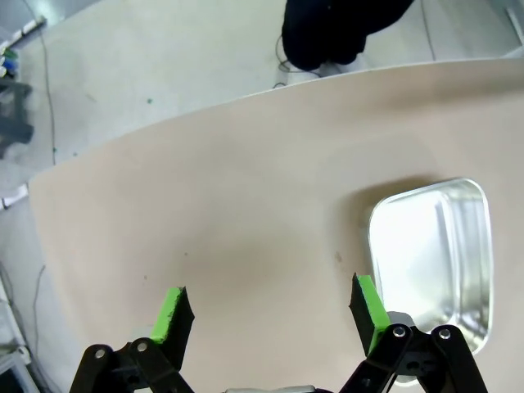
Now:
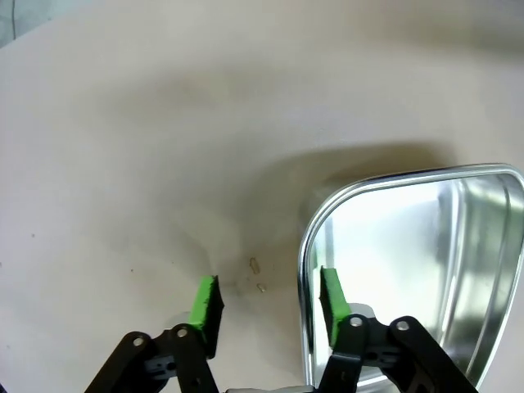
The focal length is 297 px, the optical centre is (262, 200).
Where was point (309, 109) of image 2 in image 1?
[358, 166]
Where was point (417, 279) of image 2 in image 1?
[432, 257]
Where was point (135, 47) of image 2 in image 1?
[261, 137]
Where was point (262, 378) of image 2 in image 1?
[345, 341]
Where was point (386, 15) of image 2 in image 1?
[391, 107]
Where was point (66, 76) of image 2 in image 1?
[215, 153]
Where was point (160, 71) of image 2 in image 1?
[277, 151]
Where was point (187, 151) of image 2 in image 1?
[297, 195]
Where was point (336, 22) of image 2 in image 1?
[365, 116]
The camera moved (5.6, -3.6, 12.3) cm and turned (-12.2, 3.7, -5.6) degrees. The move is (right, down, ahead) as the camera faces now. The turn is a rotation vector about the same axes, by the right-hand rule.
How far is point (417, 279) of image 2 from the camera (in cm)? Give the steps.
In image 1: (432, 257)
Lens distortion: too large to triangulate
Estimated depth ≈ 17.3 cm
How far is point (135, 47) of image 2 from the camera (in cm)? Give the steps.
In image 1: (261, 137)
Lens distortion: too large to triangulate
Estimated depth ≈ 13.0 cm
